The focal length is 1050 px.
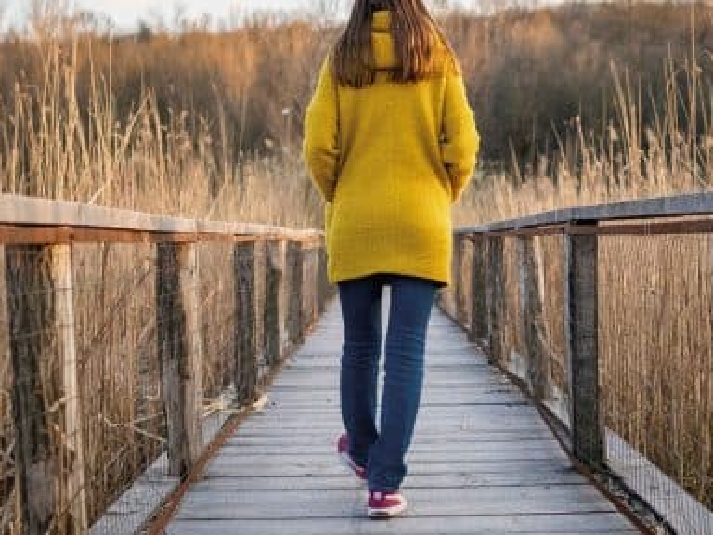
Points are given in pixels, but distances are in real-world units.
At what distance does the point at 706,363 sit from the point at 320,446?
138cm

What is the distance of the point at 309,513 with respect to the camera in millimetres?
2852

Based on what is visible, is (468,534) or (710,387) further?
(710,387)

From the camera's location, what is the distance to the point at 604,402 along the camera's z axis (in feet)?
13.5

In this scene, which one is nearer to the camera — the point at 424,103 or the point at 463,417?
the point at 424,103

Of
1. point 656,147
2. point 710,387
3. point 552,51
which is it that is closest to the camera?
point 710,387

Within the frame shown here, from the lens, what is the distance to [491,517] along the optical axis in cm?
275

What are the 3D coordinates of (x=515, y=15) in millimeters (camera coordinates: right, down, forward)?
(3558, -5612, 23146)

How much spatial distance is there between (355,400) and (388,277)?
13.9 inches

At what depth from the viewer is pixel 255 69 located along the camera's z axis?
609 inches

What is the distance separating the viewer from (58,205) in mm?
1811

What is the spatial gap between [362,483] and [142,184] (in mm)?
2724

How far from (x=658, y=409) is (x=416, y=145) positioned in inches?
53.4

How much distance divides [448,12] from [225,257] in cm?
1636

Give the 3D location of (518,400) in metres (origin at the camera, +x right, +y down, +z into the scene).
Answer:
(0.73, 0.59, 4.67)

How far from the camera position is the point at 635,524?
8.17 feet

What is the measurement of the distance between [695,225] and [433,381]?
3.50 m

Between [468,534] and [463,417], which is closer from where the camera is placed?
[468,534]

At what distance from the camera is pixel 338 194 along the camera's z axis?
9.28ft

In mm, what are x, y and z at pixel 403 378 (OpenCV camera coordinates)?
(126, 285, 2724)

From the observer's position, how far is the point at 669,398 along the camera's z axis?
3.42 m

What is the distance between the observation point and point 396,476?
9.09ft

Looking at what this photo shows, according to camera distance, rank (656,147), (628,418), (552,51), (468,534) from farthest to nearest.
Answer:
(552,51) → (656,147) → (628,418) → (468,534)
